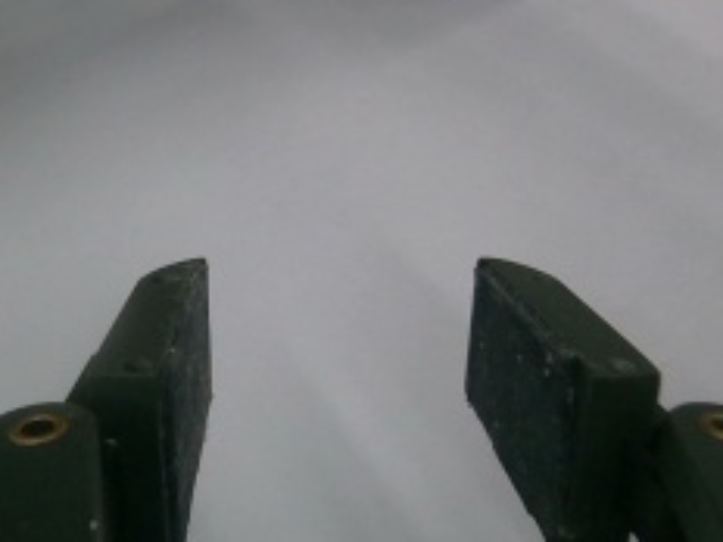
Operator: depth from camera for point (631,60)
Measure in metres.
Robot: 0.242
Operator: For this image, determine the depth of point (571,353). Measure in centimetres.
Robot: 7.7
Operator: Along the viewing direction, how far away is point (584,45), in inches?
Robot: 9.8
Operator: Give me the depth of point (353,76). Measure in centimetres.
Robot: 25.3
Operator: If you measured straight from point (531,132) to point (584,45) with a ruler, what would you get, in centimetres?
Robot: 4.5
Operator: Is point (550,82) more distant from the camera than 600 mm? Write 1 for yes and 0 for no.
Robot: 0
